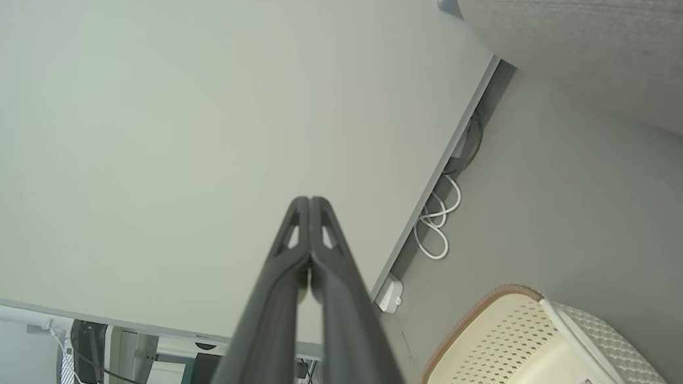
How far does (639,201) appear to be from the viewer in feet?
1.49

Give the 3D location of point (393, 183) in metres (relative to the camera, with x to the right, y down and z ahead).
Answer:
(0.119, -0.019, 0.763)

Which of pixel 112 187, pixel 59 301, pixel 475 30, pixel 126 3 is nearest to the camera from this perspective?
pixel 475 30

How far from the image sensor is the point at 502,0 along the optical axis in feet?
0.96

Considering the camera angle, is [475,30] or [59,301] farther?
[59,301]

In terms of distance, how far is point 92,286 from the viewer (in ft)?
2.41

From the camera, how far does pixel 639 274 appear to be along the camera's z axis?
43.3cm

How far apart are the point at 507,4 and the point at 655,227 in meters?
0.36

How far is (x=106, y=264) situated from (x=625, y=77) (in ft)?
3.06

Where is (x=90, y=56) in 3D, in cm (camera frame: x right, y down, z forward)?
(-44.7, -24.3, 52.7)

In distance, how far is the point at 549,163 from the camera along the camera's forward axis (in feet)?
1.95

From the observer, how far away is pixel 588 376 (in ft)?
1.46

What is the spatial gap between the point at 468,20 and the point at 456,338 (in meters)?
0.43

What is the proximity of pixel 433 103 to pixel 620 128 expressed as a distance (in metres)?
0.31

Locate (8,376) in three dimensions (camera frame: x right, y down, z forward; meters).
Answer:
(-1.010, 0.564, 0.848)

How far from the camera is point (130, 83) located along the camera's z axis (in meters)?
0.56

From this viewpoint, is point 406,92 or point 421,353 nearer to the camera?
point 406,92

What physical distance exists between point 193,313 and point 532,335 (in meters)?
0.76

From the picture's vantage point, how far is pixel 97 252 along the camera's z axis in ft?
2.29

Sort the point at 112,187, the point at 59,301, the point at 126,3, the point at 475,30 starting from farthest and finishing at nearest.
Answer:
1. the point at 59,301
2. the point at 112,187
3. the point at 126,3
4. the point at 475,30

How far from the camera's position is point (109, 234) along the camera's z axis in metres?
0.68

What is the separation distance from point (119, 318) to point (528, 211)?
0.99m
